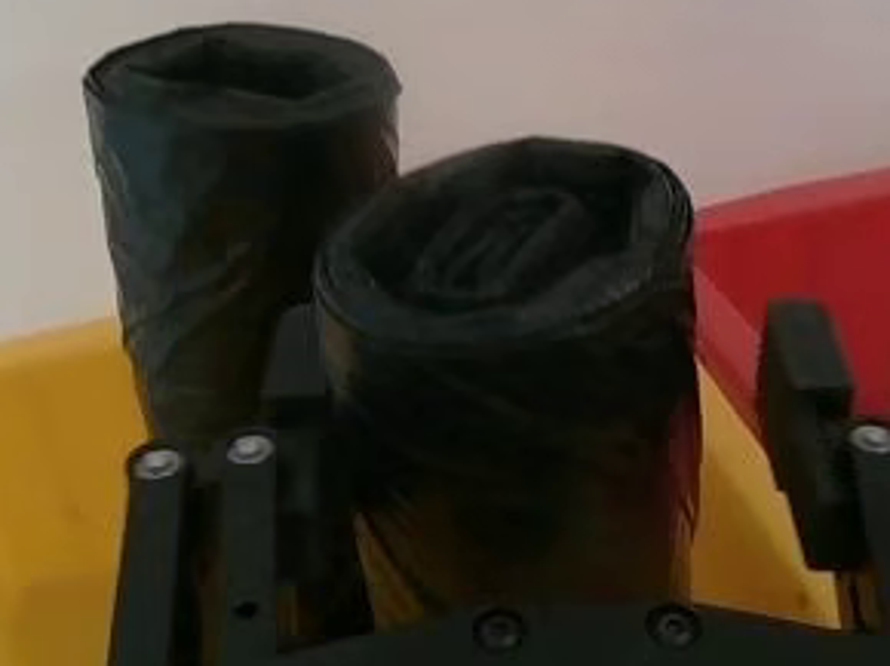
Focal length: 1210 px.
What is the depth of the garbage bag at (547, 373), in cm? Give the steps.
Physical size: about 4.6 cm
Endpoints: (335, 394), (693, 359)
Size in the image = sqrt((693 - 335)^2 + (394 - 359)^2) = 360 px
Distance = focal length * physical size / size in the image = 1210 * 4.6 / 360 = 15.5 cm
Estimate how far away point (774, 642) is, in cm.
11.7
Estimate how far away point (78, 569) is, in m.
0.35
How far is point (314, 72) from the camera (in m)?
0.21
